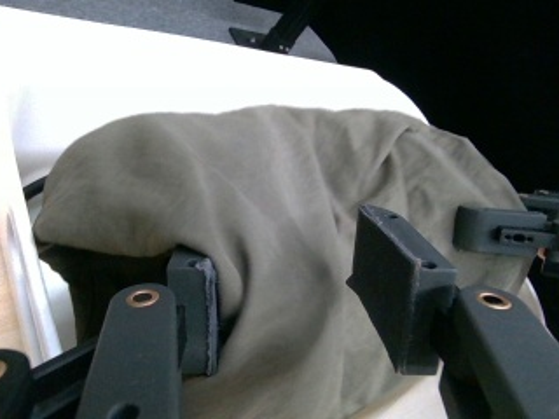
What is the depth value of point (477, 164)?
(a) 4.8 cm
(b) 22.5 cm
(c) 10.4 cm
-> b
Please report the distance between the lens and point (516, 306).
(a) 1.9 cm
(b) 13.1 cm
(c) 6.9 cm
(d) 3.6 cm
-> c
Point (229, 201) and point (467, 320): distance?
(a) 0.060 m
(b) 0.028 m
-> a
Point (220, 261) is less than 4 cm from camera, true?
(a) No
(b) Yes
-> a
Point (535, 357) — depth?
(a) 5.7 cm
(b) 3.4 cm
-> a
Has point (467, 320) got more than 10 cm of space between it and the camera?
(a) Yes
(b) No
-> b
